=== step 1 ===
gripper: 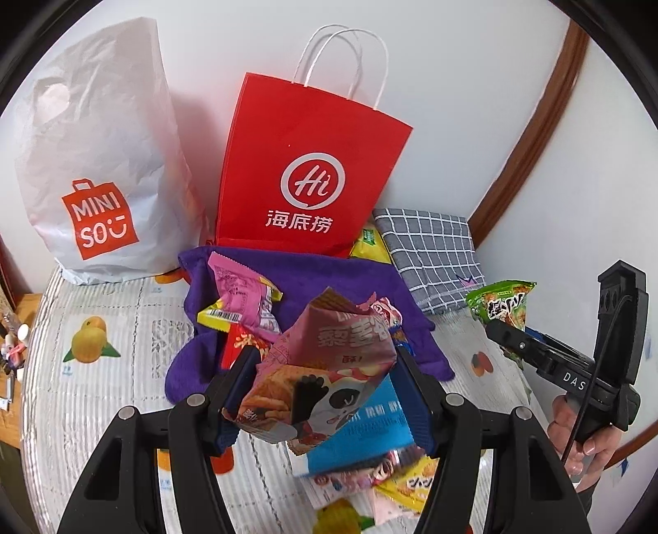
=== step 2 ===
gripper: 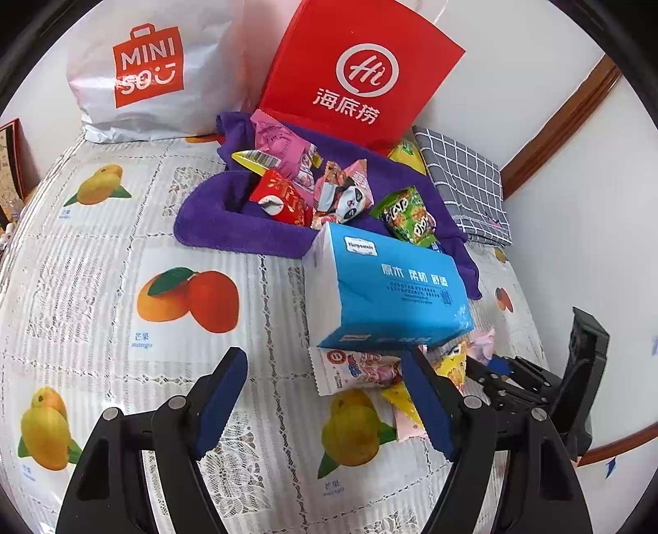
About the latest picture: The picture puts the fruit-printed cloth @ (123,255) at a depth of 160 mm.
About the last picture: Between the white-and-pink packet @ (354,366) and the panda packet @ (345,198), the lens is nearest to the white-and-pink packet.
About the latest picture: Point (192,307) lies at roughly 170 mm from the camera.
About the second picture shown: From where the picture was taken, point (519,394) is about 154 mm away.
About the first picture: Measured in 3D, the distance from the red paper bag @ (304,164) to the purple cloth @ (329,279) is 193 mm.
